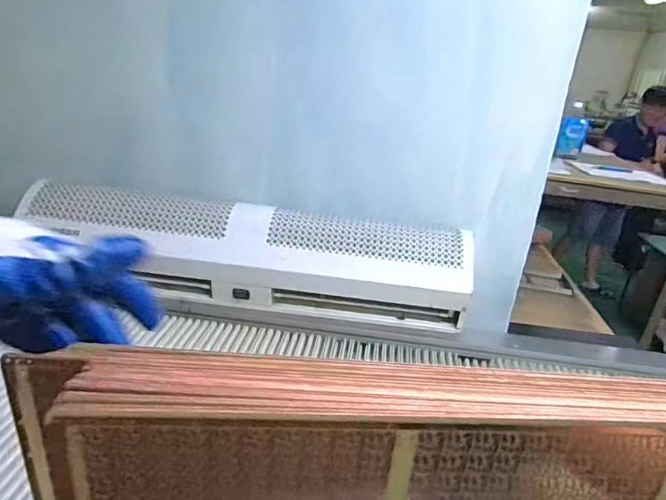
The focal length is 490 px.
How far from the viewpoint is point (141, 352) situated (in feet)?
0.974

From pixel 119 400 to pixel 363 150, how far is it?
0.874 metres

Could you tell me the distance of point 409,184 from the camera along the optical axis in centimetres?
105.4

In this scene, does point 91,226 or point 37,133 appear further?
point 37,133

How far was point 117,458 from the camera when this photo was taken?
257 millimetres

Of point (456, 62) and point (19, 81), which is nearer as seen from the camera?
point (456, 62)

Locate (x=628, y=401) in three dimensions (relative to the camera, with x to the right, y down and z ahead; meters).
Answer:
(0.177, 0.091, 0.281)

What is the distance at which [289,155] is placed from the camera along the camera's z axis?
1.086m

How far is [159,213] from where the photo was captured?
41.66 inches

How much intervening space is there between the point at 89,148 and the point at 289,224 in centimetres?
50.6

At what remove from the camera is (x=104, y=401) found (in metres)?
0.252

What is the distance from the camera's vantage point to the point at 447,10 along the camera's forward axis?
0.923 meters

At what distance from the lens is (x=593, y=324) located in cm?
183.9

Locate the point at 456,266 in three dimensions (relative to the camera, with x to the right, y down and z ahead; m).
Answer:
(0.247, 0.033, 0.954)

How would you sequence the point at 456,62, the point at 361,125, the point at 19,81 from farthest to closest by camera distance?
the point at 19,81, the point at 361,125, the point at 456,62

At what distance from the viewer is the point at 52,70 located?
1136 millimetres

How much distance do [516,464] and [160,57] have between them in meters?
1.057

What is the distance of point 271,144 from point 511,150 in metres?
0.516

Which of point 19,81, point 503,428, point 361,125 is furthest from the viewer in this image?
point 19,81

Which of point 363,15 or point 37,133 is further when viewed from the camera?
point 37,133

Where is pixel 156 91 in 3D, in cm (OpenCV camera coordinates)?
(-37.8, -34.2, 108.5)

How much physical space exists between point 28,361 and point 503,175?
0.952m

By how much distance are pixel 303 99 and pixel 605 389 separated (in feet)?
2.919
